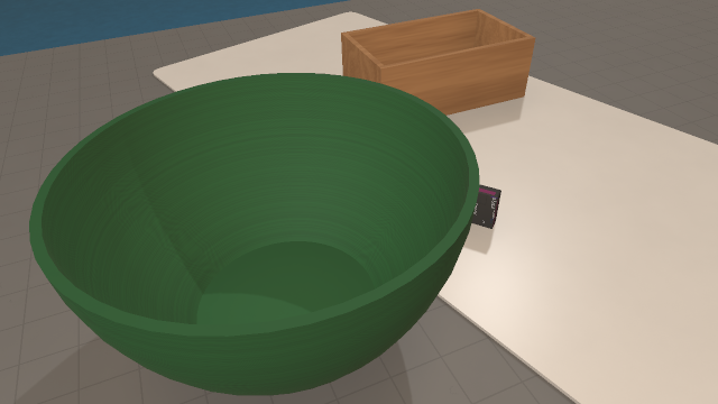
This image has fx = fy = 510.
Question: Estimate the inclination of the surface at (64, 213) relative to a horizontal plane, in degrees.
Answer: 83°

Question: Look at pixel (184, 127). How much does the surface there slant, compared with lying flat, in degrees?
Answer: 80°

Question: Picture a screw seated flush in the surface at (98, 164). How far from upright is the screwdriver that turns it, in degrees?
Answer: 84°

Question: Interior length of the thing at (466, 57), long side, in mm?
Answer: 154 millimeters

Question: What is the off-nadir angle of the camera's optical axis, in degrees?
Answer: 52°

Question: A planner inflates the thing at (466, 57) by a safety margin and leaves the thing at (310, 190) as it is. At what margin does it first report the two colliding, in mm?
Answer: 128 millimeters

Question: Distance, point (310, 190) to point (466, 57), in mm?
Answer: 222 millimeters

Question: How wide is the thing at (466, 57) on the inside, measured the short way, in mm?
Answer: 88 millimeters

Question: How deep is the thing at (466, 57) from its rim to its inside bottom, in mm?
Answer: 57 millimeters

